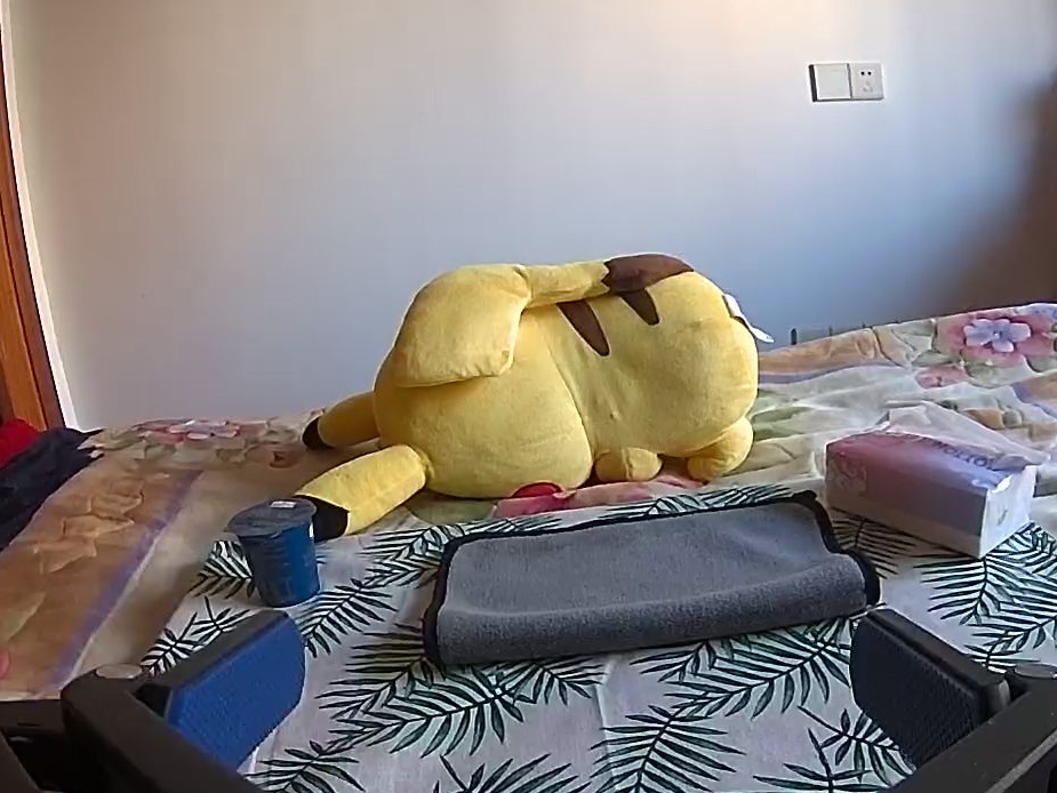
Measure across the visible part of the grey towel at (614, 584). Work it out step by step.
True size ≈ 28.8 cm
Edge pixels: (430, 606), (855, 557)
Apparent size = √((855 - 430)² + (606 - 557)²) = 428 px
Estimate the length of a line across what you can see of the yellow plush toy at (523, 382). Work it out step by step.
True size ≈ 21.7 cm
Edge pixels: (506, 265), (538, 482)
Apparent size = √((538 - 506)² + (482 - 265)²) = 219 px
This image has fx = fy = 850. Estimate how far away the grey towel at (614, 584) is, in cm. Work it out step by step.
Depth = focal length · true size / apparent size = 850 · 28.8 / 428 = 57.2 cm
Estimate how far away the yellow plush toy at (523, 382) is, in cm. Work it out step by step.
Depth = focal length · true size / apparent size = 850 · 21.7 / 219 = 84.2 cm
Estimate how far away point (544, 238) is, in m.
1.807
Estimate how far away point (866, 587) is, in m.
0.520
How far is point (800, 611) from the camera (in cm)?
52.3
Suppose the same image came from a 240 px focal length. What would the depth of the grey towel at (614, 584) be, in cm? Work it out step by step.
Depth = focal length · true size / apparent size = 240 · 28.8 / 428 = 16.1 cm
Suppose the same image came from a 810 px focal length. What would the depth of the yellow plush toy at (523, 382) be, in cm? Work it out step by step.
Depth = focal length · true size / apparent size = 810 · 21.7 / 219 = 80.3 cm
